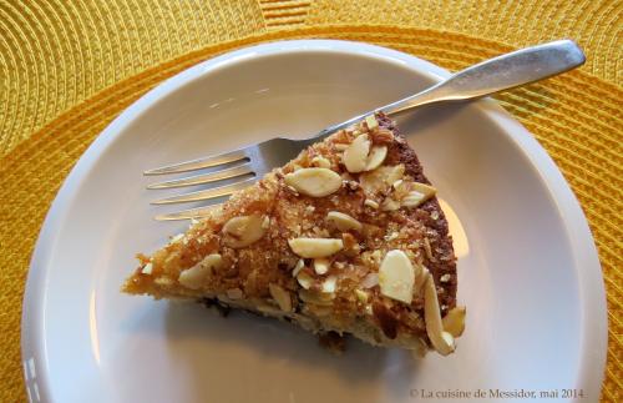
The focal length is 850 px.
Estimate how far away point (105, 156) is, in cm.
31.9
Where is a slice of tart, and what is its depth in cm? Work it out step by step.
Pixel: (325, 246)
Edges: (138, 256), (450, 241)
Size in the image = sqrt((450 - 138)**2 + (256 - 241)**2) = 312 px
Actual size ~ 10.6 cm
Distance = focal length * actual size / size in the image = 850 * 10.6 / 312 = 28.9 cm
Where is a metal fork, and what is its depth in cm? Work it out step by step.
Pixel: (287, 149)
Edges: (156, 201), (578, 48)
Size in the image = sqrt((578 - 156)**2 + (201 - 48)**2) = 449 px
Actual size ~ 17.2 cm
Distance = focal length * actual size / size in the image = 850 * 17.2 / 449 = 32.6 cm
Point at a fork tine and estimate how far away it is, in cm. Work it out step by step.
Pixel: (204, 177)
Edges: (147, 187), (252, 170)
Size in the image = sqrt((252 - 147)**2 + (187 - 170)**2) = 106 px
Actual size ~ 4.1 cm
Distance = focal length * actual size / size in the image = 850 * 4.1 / 106 = 32.9 cm
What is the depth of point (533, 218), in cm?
30.6
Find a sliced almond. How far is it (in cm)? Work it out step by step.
Pixel: (435, 320)
Edges: (426, 276), (445, 354)
Size in the image = sqrt((445 - 426)**2 + (354 - 276)**2) = 80 px
Actual size ~ 2.6 cm
Distance = focal length * actual size / size in the image = 850 * 2.6 / 80 = 27.6 cm
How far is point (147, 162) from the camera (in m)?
0.330
